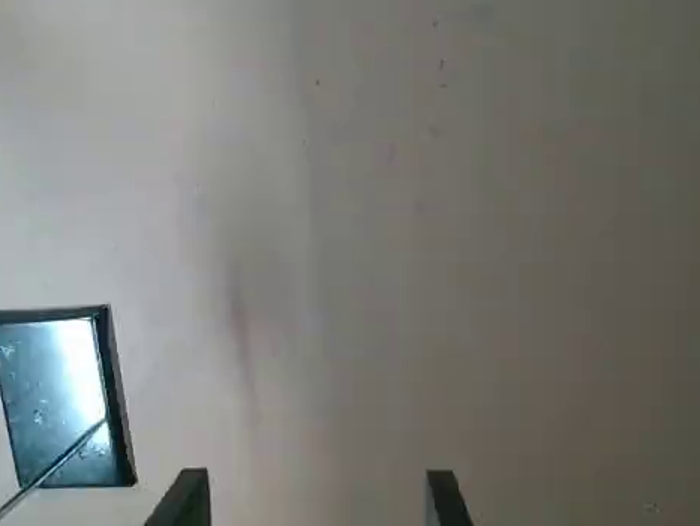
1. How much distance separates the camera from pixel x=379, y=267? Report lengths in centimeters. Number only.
58.9
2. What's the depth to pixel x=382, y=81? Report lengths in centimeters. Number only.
55.9
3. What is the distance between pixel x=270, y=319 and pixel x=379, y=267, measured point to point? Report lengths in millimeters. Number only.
127
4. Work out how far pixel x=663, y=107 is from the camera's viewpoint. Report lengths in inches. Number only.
21.5
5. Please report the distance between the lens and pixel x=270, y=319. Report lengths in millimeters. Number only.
604
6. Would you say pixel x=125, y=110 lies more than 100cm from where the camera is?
Nope
